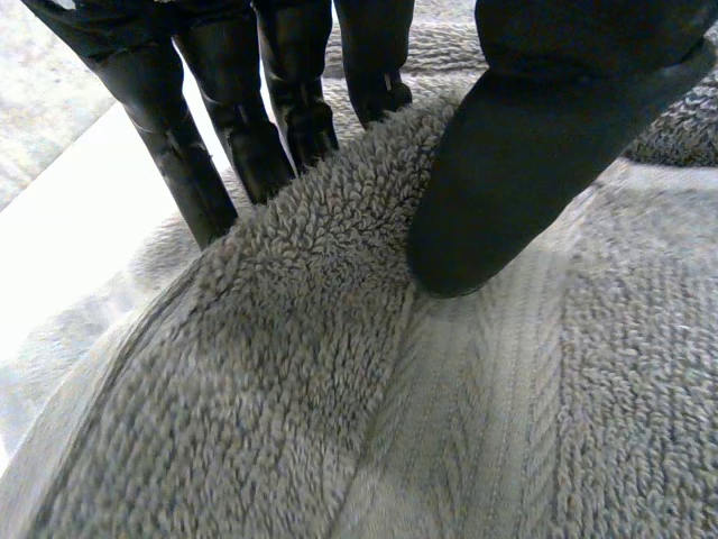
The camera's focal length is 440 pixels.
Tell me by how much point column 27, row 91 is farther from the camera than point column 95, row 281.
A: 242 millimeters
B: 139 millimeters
B
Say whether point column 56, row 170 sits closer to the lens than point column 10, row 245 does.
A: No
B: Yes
A
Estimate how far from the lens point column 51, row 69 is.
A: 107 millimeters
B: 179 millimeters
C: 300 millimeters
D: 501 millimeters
D
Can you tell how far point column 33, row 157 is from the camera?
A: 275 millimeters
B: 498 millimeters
B
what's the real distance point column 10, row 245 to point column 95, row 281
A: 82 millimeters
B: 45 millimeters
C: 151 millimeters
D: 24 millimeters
C
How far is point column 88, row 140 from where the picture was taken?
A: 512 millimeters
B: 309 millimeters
A
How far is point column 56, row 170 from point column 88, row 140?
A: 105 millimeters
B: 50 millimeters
B
